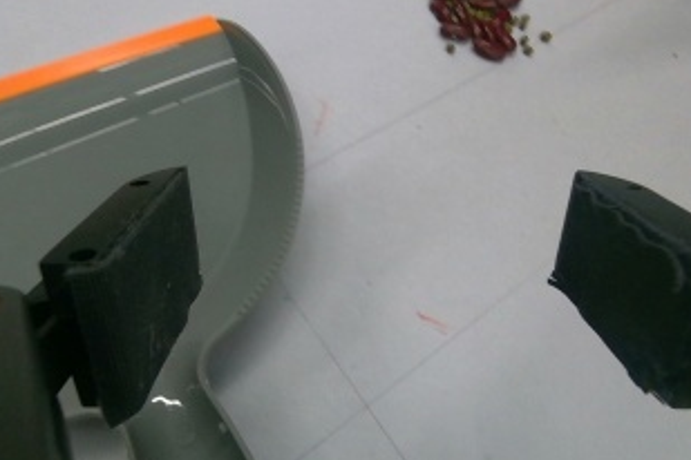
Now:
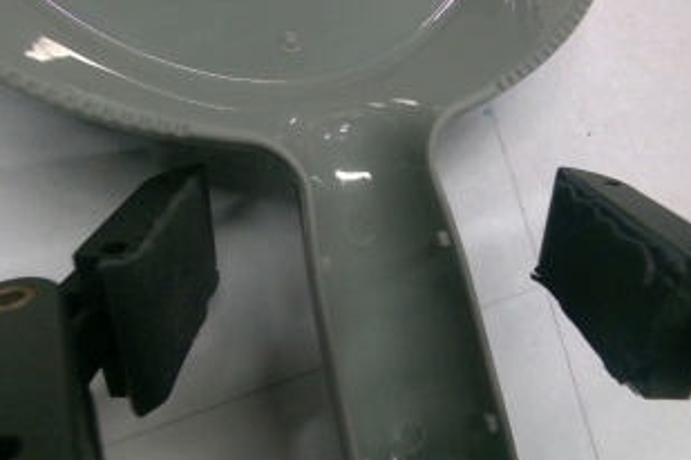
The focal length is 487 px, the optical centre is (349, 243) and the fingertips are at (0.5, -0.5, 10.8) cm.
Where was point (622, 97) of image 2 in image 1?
[387, 246]
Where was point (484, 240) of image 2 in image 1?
[310, 391]
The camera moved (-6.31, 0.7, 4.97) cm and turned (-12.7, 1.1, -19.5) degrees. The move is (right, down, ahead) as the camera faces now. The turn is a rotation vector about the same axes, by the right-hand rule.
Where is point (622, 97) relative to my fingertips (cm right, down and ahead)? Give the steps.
In image 1: (387, 246)
Lens distortion: small
Without the rotation = (387, 246) rotated by (12.7, -1.1, 19.5) degrees = (394, 150)
Shift in x = 394 - 622 = -228 px
Pixels from centre = 394 - 349 = 45 px
Depth = (focal length * move right - pixels from centre * move ahead) / shift = (487 * (-6.31) - 45 * 4.97) / (-228) = (-3072.97 - 223.65) / (-228) = -3296.62 / (-228) = 14.5 cm
Right of the camera ~ 8.3 cm
Down from the camera ~ -4.4 cm
Offset = (right, down, depth) - fingertips = (8.3, -4.4, 14.5) - (0.5, -0.5, 10.8) = (7.8, -3.9, 3.7) cm
If I closed now, would that point be between the fingertips? no
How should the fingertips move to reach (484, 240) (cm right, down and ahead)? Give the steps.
In image 1: (310, 391)
Lens distortion: small
Without the rotation = (310, 391) rotated by (12.7, -1.1, 19.5) degrees = (275, 259)
Shift in x = 275 - 484 = -209 px
Pixels from centre = 275 - 349 = -74 px
Depth = (focal length * move right - pixels from centre * move ahead) / shift = (487 * (-6.31) - (-74) * 4.97) / (-209) = (-3072.97 - (-367.78)) / (-209) = -2705.19 / (-209) = 12.9 cm
Right of the camera = (x - centre x) * depth / focal length = (484 - 349) * 12.9 / 487 = 3.6 cm
Down from the camera = (y - centre y) * depth / focal length = (240 - 243) * 12.9 / 487 = -0.1 cm
Offset = (right, down, depth) - fingertips = (3.6, -0.1, 12.9) - (0.5, -0.5, 10.8) = (3.1, 0.4, 2.1) cm
If I closed now, would that point be between the fingertips? no
